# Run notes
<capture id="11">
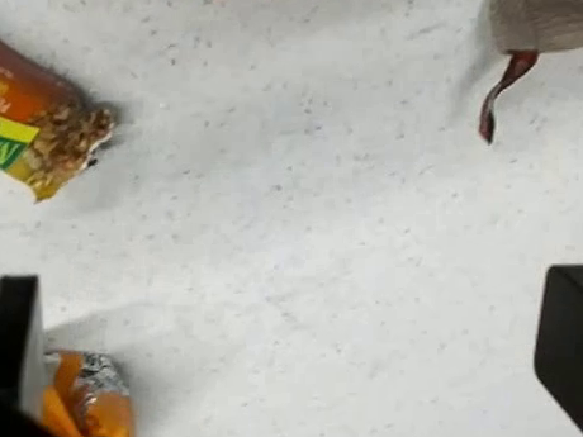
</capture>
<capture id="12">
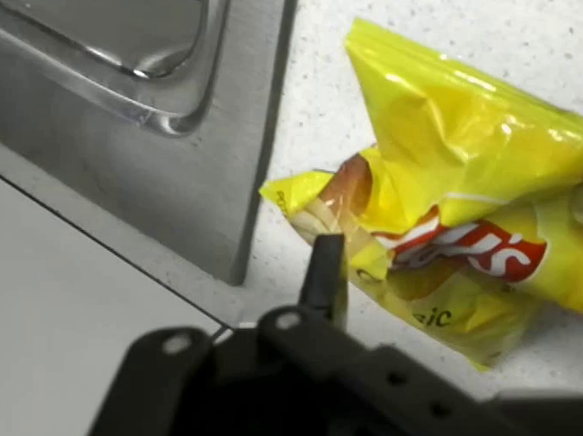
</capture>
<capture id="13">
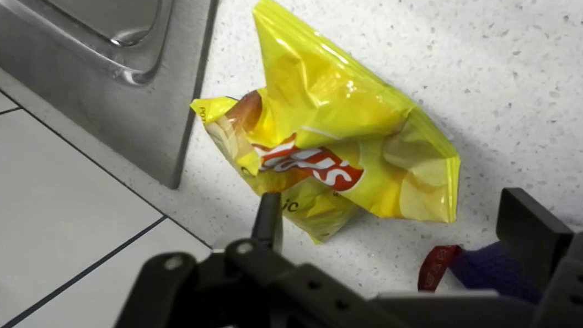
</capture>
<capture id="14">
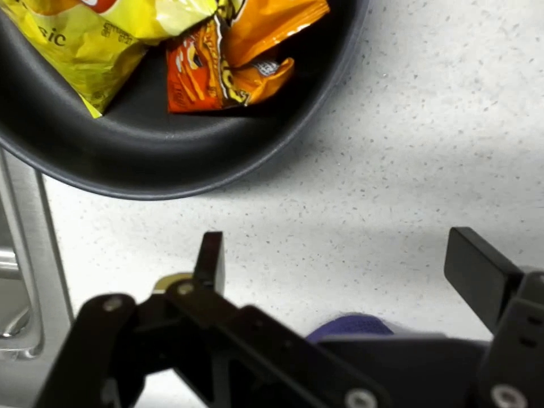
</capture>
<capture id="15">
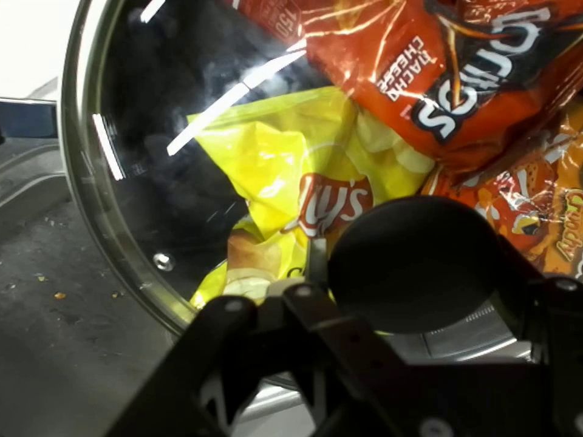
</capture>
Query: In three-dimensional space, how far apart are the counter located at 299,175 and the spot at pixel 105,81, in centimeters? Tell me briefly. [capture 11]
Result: Best guess: 10.4cm.
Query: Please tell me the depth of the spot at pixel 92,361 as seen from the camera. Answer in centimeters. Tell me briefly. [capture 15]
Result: Roughly 56.8cm.
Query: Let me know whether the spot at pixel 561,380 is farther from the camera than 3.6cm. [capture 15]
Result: yes
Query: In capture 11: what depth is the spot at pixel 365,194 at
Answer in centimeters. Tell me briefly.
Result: It's 45.5cm away.
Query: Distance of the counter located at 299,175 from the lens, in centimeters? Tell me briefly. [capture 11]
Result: Somewhere near 43.9cm.
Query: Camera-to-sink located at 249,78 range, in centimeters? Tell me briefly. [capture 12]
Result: Somewhere near 28.8cm.
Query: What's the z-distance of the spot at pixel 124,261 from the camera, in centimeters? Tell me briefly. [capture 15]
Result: 22.3cm or so.
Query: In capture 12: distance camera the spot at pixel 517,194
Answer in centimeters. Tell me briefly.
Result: The depth is 18.6cm.
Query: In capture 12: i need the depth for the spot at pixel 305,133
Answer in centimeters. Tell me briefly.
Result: Its depth is about 28.8cm.
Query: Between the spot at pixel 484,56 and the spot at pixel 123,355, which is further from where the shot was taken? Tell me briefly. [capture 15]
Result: Probably the spot at pixel 123,355.
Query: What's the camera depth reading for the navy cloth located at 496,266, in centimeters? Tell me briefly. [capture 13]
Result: Looks like 21.9cm.
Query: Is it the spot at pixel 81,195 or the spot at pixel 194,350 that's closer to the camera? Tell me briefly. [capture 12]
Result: The spot at pixel 194,350 is the nearer one.
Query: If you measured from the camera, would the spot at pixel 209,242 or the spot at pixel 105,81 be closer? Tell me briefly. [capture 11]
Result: It looks like the spot at pixel 105,81 is nearer.
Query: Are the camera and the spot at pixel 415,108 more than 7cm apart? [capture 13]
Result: yes
